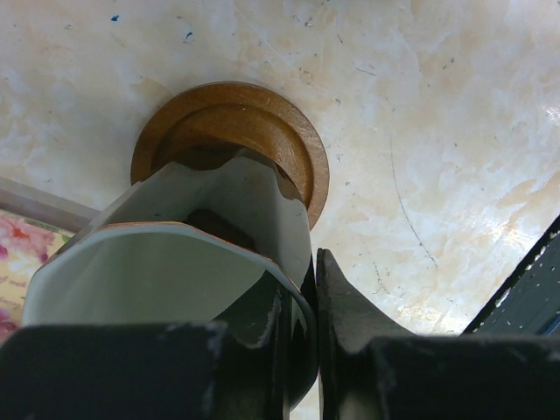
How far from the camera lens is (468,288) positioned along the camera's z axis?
0.913ft

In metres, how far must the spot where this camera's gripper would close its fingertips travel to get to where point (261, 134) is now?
0.086

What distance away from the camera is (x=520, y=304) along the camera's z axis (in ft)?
0.942

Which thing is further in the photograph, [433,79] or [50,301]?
[433,79]

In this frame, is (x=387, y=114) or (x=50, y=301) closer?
(x=50, y=301)

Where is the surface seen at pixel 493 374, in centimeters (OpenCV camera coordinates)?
(1.8, 1.4, 3.0)

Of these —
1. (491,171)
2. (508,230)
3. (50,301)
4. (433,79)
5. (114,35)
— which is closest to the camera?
(50,301)

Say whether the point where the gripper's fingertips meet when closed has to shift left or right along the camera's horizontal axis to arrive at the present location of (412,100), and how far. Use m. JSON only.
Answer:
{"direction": "right", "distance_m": 0.067}

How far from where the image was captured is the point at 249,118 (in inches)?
7.94

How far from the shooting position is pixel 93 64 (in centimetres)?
19.3

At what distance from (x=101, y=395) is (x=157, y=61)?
0.632 ft

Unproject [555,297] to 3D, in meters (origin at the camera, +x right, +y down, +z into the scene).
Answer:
(0.221, 0.071, 0.287)

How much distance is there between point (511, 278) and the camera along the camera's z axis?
279 mm

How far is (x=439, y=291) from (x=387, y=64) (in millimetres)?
171

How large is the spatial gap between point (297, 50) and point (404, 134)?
8.0cm

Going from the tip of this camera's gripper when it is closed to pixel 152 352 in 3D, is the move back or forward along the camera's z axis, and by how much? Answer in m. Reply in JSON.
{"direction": "back", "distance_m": 0.112}

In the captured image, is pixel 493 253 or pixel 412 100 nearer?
pixel 412 100

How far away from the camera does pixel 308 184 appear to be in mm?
221

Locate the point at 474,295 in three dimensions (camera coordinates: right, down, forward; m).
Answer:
(0.151, 0.066, 0.282)

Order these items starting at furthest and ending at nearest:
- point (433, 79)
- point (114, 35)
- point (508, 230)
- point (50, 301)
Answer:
point (508, 230) → point (433, 79) → point (114, 35) → point (50, 301)

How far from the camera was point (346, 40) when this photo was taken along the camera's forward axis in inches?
7.79

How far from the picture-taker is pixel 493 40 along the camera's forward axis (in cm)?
20.3

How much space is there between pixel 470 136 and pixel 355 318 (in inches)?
7.50

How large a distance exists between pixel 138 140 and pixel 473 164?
0.659ft

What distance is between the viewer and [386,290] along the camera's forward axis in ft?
0.891

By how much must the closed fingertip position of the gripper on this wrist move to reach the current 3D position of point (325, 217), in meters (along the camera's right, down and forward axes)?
(0.019, -0.014, 0.093)

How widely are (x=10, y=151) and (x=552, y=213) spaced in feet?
1.123
